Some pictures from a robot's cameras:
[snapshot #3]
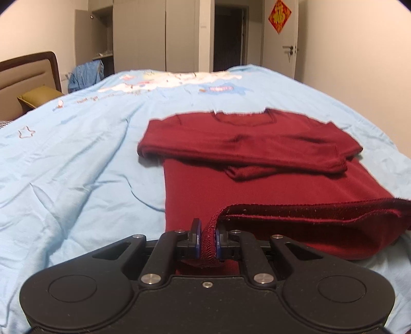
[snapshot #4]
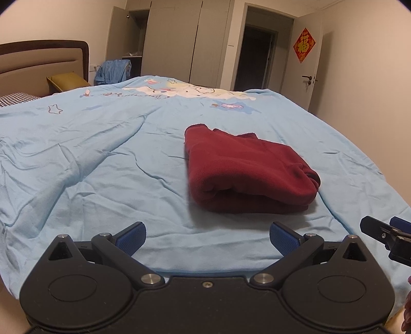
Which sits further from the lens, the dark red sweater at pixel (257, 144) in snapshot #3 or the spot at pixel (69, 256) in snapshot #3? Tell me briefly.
I'd go with the dark red sweater at pixel (257, 144) in snapshot #3.
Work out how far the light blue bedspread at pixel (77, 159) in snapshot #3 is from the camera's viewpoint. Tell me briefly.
29.2 cm from the camera.
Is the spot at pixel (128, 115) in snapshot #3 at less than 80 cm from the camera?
yes
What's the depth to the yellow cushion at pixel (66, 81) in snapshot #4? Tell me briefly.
Around 123.4 cm.
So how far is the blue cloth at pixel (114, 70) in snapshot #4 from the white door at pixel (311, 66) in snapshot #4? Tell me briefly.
Straight line: 261.1 cm.
